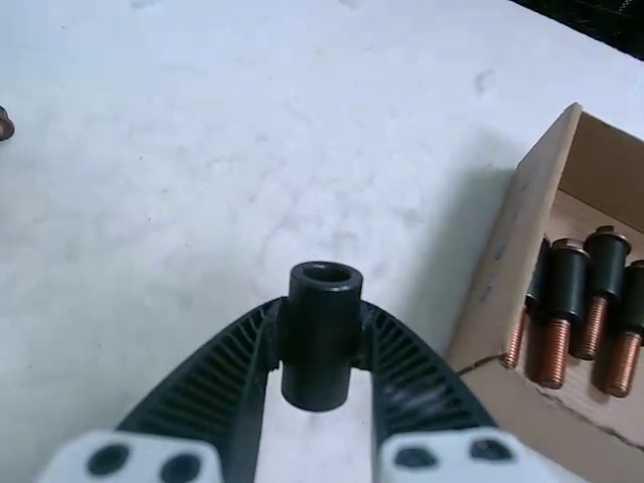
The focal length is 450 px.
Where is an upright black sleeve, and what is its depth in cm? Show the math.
Position in the image: (322, 332)
Endpoints: (315, 410), (329, 262)
Size in the image = √((329 − 315)² + (410 − 262)²) = 149 px
Real size ≈ 4.2 cm
Depth = focal length × real size ÷ size in the image = 450 × 4.2 ÷ 149 = 12.7 cm
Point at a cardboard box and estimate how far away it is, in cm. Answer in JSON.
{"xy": [518, 251], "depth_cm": 18.5}
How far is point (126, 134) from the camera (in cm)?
22.4
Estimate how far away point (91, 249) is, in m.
0.19
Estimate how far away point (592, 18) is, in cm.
68.4
